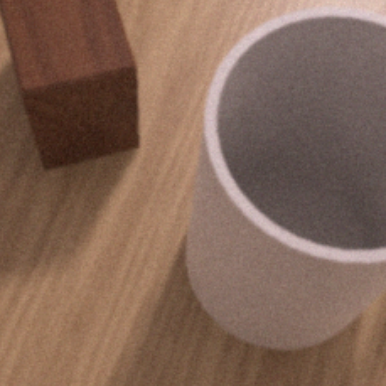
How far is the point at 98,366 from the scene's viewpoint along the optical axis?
272mm

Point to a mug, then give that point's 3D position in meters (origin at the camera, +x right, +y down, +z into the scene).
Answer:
[331, 169], at (0.052, -0.009, 0.286)

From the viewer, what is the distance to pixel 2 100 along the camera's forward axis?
312 mm

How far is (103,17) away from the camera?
0.257m

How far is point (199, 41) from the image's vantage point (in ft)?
1.076
